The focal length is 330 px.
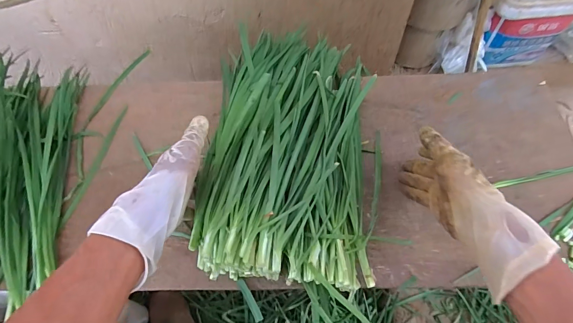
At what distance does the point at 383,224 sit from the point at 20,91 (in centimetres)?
65.0

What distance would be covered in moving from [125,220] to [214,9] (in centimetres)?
61.4

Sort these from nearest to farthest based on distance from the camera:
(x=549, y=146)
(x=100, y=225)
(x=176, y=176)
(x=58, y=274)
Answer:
(x=58, y=274) < (x=100, y=225) < (x=176, y=176) < (x=549, y=146)

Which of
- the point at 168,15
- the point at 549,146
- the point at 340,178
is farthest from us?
the point at 168,15

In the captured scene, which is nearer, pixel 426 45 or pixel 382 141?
pixel 382 141

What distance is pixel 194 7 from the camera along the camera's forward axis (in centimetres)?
73.3

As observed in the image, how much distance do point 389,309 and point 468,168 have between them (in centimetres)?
57.6

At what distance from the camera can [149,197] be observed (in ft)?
0.958

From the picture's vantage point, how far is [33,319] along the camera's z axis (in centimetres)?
20.9

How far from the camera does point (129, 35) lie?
0.790 meters

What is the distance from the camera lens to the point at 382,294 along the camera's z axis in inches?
31.87

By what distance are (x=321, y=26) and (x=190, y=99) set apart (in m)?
0.403

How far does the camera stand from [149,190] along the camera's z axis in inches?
11.68

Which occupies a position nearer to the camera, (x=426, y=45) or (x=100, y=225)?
(x=100, y=225)

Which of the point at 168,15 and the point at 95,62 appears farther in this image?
the point at 95,62

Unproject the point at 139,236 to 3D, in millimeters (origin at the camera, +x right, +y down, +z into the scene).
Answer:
(-123, 63, 275)

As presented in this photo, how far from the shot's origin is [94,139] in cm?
53.6

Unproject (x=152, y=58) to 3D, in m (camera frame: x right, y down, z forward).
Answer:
(-0.353, -0.271, 0.861)

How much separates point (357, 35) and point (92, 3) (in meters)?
0.605

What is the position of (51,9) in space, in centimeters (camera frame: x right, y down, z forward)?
(-50.7, -32.8, 70.7)

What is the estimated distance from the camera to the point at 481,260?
1.002 feet

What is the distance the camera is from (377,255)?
17.14 inches

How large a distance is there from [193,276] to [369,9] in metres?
0.686
